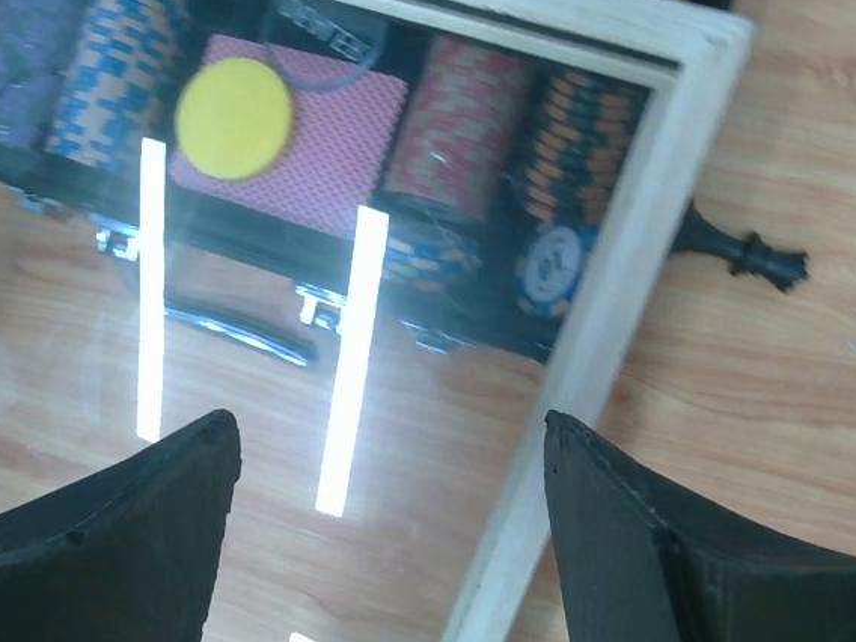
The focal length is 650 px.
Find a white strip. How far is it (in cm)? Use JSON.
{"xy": [374, 222], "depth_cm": 24.3}
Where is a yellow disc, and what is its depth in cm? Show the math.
Pixel: (235, 109)
Endpoints: (235, 58), (235, 178)
Apparent size = 178 − 58 = 120 px
Real size ≈ 4.9 cm
Depth = focal length × real size ÷ apparent size = 650 × 4.9 ÷ 120 = 26.5 cm
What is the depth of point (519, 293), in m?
0.23
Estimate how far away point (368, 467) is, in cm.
27.2
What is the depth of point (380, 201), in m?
0.24
